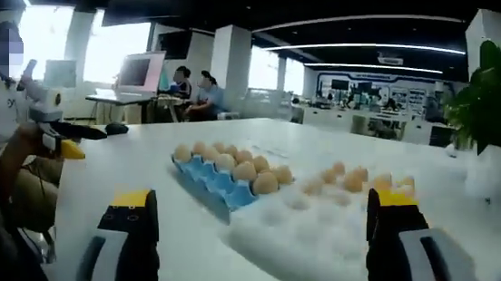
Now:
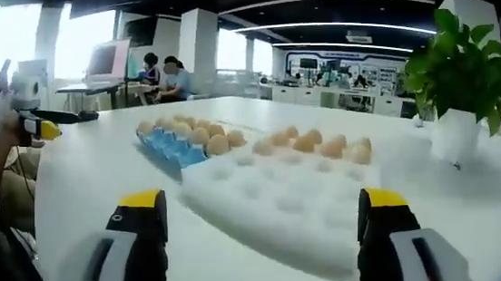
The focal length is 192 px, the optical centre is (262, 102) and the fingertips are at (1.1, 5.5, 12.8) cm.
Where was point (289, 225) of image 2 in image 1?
[336, 272]
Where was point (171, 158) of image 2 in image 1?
[215, 194]
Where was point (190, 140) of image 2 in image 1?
[233, 175]
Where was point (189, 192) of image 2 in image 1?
[238, 236]
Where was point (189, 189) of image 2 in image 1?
[238, 233]
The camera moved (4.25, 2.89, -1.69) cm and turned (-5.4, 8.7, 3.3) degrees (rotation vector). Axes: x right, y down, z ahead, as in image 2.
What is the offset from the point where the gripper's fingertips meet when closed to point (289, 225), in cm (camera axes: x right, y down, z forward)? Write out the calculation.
Same point in image 1: (336, 272)
Lens distortion: too large to triangulate
Depth by eye: about 14.6 cm
Right of the camera: about 2.4 cm
Down from the camera: about 11.1 cm
Offset = (right, down, depth) - fingertips = (2.4, 11.1, 14.6) - (1.1, 5.5, 12.8) = (1.3, 5.6, 1.8) cm
Would the fingertips close on that exact spot? no
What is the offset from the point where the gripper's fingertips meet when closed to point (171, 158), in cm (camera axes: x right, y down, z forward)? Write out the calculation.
Same point in image 1: (215, 194)
Lens distortion: too large to triangulate
Depth by eye: about 27.6 cm
Right of the camera: about -14.6 cm
Down from the camera: about 9.0 cm
Offset = (right, down, depth) - fingertips = (-14.6, 9.0, 27.6) - (1.1, 5.5, 12.8) = (-15.7, 3.5, 14.8) cm
Would the fingertips close on that exact spot? no
